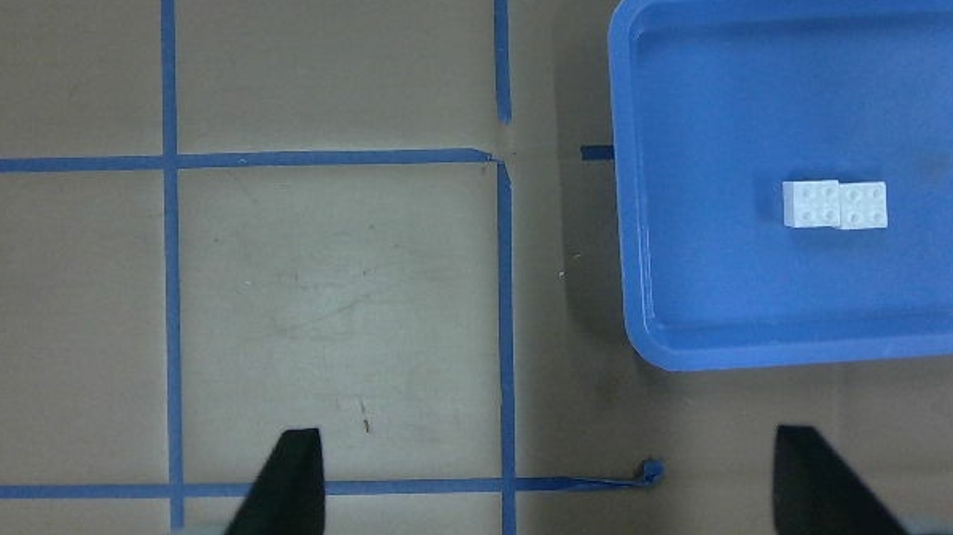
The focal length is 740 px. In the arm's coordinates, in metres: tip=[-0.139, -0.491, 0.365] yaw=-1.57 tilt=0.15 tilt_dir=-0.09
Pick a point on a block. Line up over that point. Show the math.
Block: pixel (811, 199)
Going straight down, the gripper lands at: (510, 267)
Gap right in the picture ~ 0.210 m
Gap up in the picture ~ 0.045 m
Picture right, in the arm's axes = (cos(yaw), sin(yaw)) = (cos(-1.57), sin(-1.57)) = (0.001, -1.000)
Picture up, in the arm's axes = (-sin(yaw), cos(yaw)) = (1.000, 0.001)
Move = gap right * picture right + gap up * picture up = 0.210 * (0.001, -1.000) + 0.045 * (1.000, 0.001) = (0.045, -0.210) m
Goal = tip + move = (-0.139, -0.491) + (0.045, -0.210) = (-0.094, -0.701) m
Distance to move = sqrt(0.045**2 + (-0.210)**2) = 0.215 m
Lined up to begin with (within 0.02 m)? 0.215 >= 0.02, so no
